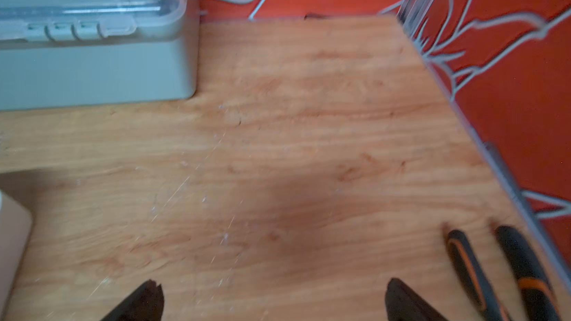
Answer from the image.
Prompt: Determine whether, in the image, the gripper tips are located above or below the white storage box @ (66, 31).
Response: In the image, the gripper tips are below the white storage box @ (66, 31).

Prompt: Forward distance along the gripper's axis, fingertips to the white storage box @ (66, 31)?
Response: Still 6.0 in.

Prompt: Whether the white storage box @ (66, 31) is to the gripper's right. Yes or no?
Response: No

